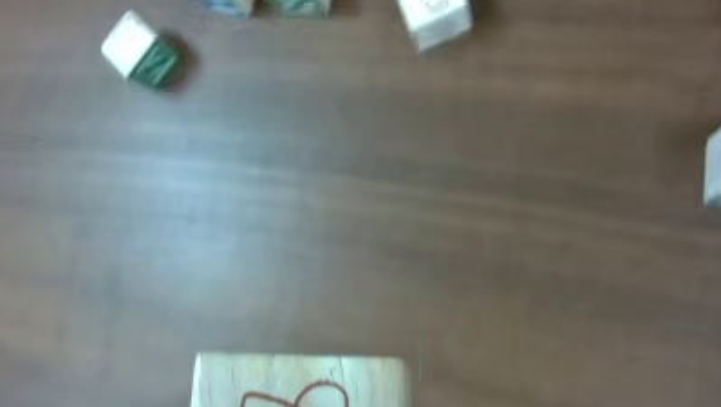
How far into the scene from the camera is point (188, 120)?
1.225ft

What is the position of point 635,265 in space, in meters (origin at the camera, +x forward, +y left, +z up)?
(0.296, -0.131, -0.030)

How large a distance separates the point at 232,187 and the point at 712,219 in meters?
0.253

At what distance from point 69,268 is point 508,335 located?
28.5cm

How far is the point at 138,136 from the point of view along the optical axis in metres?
0.381

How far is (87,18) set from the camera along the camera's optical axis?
40.7 centimetres

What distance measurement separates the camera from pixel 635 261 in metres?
0.296

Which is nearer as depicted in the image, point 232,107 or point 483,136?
point 483,136

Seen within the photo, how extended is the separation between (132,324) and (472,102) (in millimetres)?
247

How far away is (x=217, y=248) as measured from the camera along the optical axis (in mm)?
354

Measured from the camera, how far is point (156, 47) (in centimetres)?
36.0

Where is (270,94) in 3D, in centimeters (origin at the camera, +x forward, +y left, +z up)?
(36.1, 5.6, 6.6)

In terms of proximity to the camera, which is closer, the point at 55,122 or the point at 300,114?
the point at 300,114

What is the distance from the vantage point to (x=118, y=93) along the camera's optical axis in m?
0.390

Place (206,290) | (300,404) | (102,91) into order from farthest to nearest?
(102,91), (206,290), (300,404)

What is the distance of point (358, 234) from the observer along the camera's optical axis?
0.333 metres

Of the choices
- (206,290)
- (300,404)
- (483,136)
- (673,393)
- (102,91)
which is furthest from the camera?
(102,91)

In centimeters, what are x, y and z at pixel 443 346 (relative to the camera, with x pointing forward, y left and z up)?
(31.2, -4.3, -7.6)

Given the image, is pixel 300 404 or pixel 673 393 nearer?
pixel 300 404

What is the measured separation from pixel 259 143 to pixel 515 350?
0.187 metres

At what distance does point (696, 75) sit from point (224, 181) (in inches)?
10.07

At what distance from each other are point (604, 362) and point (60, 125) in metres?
0.372

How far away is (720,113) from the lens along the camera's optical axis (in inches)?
11.72
